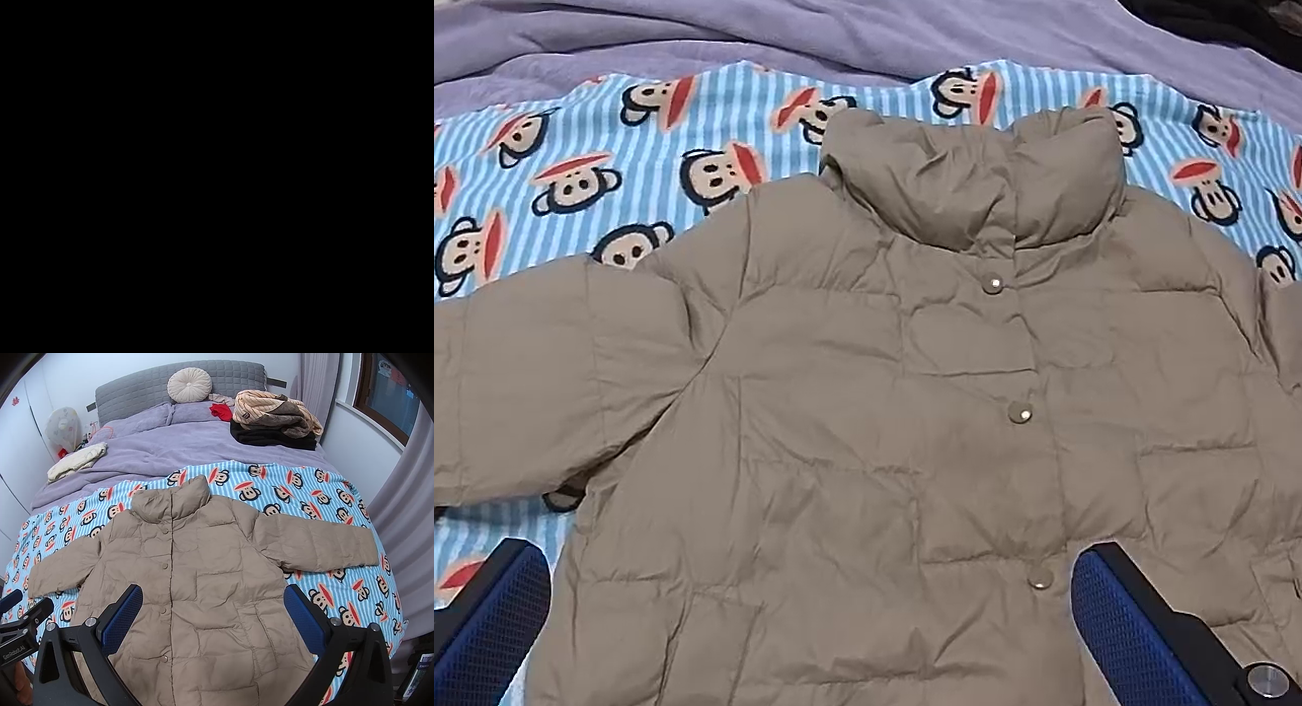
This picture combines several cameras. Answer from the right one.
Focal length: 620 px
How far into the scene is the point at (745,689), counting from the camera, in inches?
about 11.1 inches
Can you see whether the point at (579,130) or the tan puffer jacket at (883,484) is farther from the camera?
the point at (579,130)
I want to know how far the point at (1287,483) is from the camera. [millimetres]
about 355 millimetres
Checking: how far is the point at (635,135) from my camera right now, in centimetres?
about 51.7 centimetres
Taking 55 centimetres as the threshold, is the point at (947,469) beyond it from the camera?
no
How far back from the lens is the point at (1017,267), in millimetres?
about 450 millimetres
